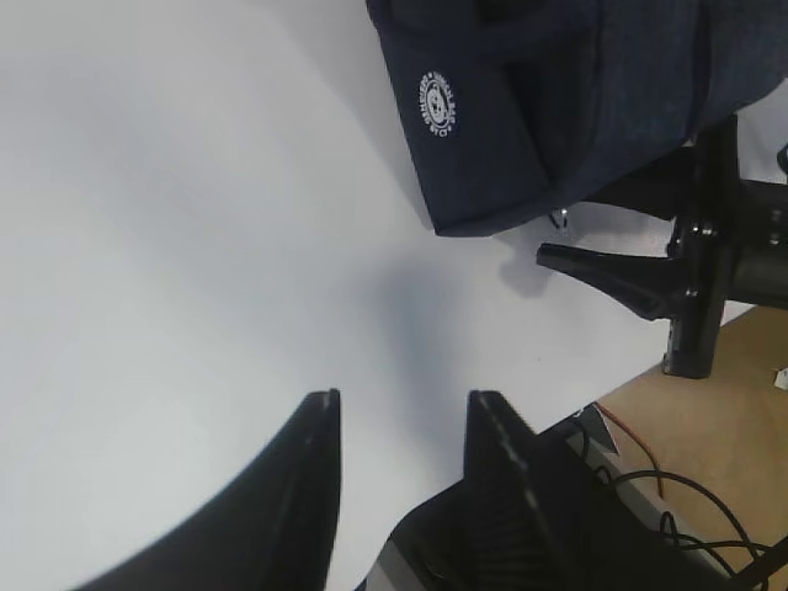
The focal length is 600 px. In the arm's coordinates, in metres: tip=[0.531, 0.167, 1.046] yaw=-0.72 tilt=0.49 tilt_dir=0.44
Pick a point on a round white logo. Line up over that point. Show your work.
Round white logo: at (436, 97)
Spot straight below the gripper: (312, 366)
Offset right in the image ≈ 0.059 m
Offset up in the image ≈ 0.148 m
Image right, in the arm's axes = (cos(yaw), sin(yaw)) = (cos(-0.72), sin(-0.72)) = (0.752, -0.659)
Image up, in the arm's axes = (-sin(yaw), cos(yaw)) = (0.659, 0.752)
Move = offset right × image right + offset up × image up = 0.059 × (0.752, -0.659) + 0.148 × (0.659, 0.752) = (0.142, 0.072) m
Goal = tip + move = (0.531, 0.167) + (0.142, 0.072) = (0.673, 0.239) m
Length of the move = √(0.142² + 0.072²) = 0.159 m
Lined up before the move (within 0.02 m)? 0.159 ≥ 0.02, so no
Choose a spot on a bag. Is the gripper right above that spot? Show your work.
Bag: at (534, 101)
Spot straight below the gripper: (312, 366)
Offset right in the image ≈ 0.082 m
Offset up in the image ≈ 0.121 m
Image right, in the arm's axes = (cos(yaw), sin(yaw)) = (cos(-0.72), sin(-0.72)) = (0.752, -0.659)
Image up, in the arm's axes = (-sin(yaw), cos(yaw)) = (0.659, 0.752)
Move = offset right × image right + offset up × image up = 0.082 × (0.752, -0.659) + 0.121 × (0.659, 0.752) = (0.141, 0.037) m
Goal = tip + move = (0.531, 0.167) + (0.141, 0.037) = (0.672, 0.204) m
Length of the move = √(0.141² + 0.037²) = 0.146 m
Lined up (within 0.02 m)? 0.146 ≥ 0.02, so no
